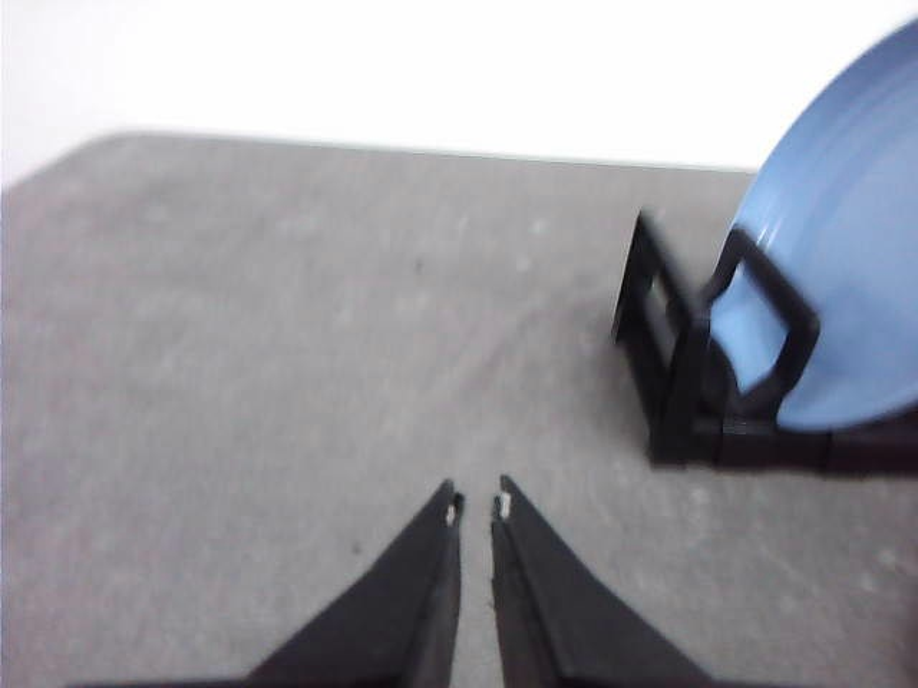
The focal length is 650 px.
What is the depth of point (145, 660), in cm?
21.3
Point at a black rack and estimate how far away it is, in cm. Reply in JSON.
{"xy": [703, 422], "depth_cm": 30.5}
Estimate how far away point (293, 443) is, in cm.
30.6
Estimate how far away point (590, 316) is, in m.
0.426
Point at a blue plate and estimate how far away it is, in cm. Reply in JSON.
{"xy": [829, 204], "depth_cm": 36.0}
